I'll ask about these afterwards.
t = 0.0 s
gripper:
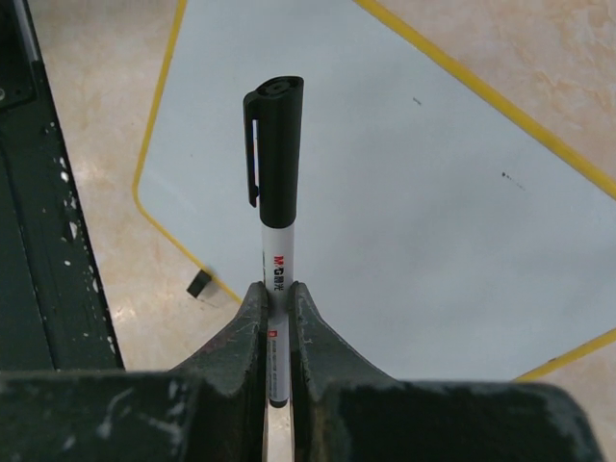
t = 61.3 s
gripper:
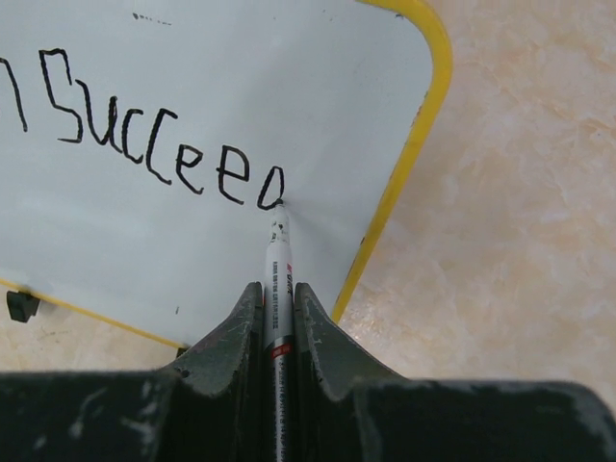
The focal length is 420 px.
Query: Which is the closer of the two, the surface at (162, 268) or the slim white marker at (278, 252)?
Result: the slim white marker at (278, 252)
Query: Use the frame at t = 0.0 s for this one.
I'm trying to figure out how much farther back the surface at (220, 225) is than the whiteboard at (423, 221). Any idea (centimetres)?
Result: approximately 10.1 cm
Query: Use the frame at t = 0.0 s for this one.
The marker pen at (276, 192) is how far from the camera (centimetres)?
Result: approximately 11.4 cm
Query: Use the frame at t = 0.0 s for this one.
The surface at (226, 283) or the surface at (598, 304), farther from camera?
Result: the surface at (226, 283)
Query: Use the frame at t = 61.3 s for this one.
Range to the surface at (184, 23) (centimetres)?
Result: approximately 14.7 cm
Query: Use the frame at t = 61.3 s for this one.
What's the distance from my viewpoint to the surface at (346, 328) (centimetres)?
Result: approximately 35.3 cm
